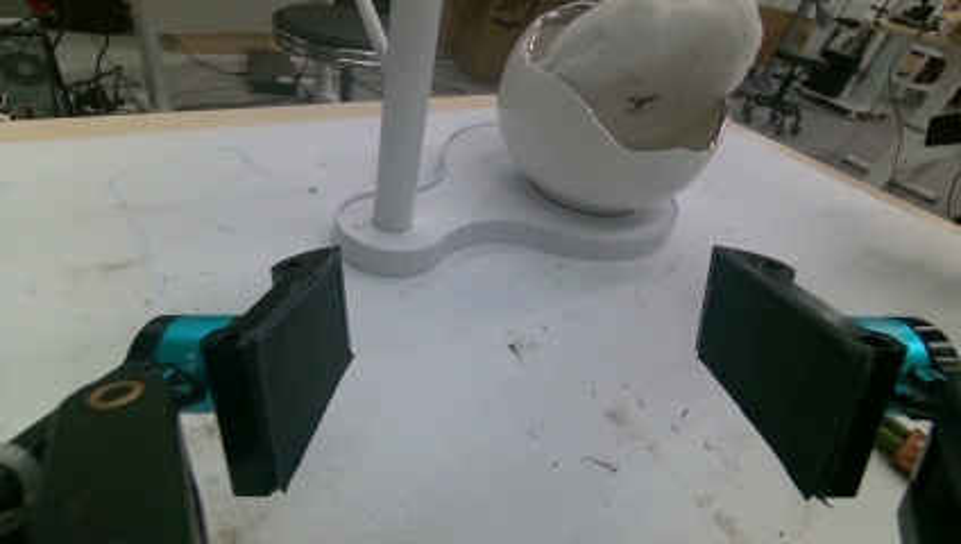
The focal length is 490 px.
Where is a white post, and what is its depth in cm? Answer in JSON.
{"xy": [411, 87], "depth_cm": 21.1}
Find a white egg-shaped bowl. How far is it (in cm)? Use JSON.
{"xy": [606, 177], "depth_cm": 26.9}
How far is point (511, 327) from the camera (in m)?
0.232
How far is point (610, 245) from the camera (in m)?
0.291
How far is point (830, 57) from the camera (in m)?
3.553
